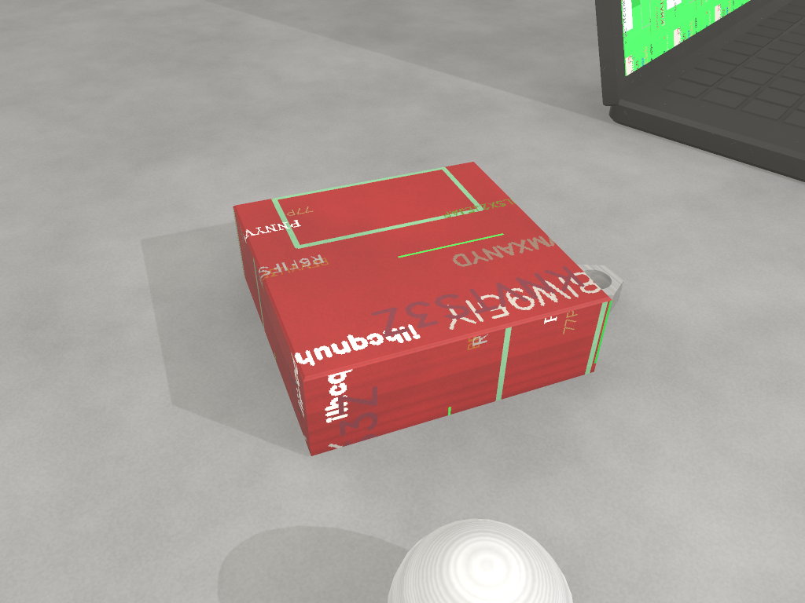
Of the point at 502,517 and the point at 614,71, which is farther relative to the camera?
the point at 614,71

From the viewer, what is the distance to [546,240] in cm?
21.0

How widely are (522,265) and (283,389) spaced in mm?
77

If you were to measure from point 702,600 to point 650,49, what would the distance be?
27.9cm

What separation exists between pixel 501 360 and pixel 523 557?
2.77 inches

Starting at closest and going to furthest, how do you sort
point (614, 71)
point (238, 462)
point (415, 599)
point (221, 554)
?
point (415, 599), point (221, 554), point (238, 462), point (614, 71)

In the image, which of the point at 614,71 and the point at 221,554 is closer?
the point at 221,554

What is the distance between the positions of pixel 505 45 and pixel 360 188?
0.788 ft

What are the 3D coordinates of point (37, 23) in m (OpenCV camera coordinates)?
(-0.233, -0.178, 0.448)

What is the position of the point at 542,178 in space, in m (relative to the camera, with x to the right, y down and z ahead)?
(0.060, -0.052, 0.298)

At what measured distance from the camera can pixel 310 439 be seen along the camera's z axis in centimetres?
17.7

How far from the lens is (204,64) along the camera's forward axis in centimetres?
39.6

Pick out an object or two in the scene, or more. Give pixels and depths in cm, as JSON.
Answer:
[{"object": "box", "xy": [413, 301], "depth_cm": 18.7}]

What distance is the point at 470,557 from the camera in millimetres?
122

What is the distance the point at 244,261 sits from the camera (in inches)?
9.06

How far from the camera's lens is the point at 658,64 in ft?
1.18

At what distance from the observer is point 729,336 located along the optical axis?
221 millimetres

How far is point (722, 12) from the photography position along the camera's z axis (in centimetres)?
40.7
